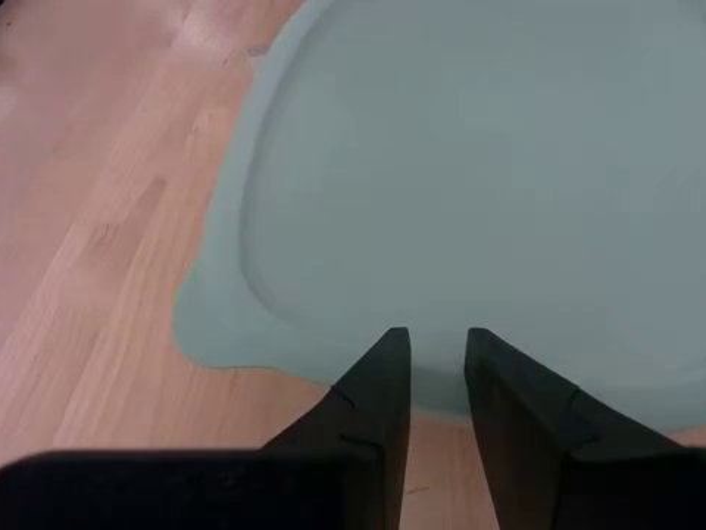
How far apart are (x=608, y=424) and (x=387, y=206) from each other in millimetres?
91

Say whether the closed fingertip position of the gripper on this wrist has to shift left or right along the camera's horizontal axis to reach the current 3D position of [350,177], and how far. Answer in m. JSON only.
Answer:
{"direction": "left", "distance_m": 0.021}

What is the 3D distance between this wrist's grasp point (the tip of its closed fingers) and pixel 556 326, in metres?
0.033

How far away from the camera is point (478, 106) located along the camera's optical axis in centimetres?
14.5

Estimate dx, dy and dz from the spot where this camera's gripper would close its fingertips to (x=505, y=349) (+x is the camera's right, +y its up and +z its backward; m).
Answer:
(0.009, 0.004, 0.018)

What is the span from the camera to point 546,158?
0.137 metres

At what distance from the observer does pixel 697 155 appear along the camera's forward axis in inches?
5.00

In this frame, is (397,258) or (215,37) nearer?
(397,258)

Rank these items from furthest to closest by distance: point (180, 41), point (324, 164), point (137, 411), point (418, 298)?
point (180, 41)
point (137, 411)
point (324, 164)
point (418, 298)

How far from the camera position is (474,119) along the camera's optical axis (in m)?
0.144

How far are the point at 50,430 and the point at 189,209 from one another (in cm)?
11.1

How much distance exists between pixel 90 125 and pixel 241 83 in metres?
0.093

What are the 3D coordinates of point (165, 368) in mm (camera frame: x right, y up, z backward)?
(-76, -42, -201)

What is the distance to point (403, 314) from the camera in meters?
0.125

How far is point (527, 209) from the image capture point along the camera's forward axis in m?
0.132

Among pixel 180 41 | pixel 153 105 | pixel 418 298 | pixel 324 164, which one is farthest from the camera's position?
pixel 180 41

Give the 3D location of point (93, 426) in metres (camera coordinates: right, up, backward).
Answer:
(-0.100, -0.063, -0.194)

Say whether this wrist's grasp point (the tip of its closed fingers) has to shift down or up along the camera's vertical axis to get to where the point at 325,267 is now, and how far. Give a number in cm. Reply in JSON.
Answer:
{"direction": "up", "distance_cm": 1.9}

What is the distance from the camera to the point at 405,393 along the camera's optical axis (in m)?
0.081

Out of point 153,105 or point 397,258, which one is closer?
point 397,258

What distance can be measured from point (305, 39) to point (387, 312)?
3.87 inches

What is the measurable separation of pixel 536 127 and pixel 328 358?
92 millimetres

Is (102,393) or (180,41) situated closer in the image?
(102,393)

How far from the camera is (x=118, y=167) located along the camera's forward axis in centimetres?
27.3

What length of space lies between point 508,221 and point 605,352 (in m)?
0.044

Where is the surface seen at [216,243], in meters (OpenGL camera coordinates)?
(-0.038, 0.006, -0.140)

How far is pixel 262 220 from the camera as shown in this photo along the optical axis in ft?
0.475
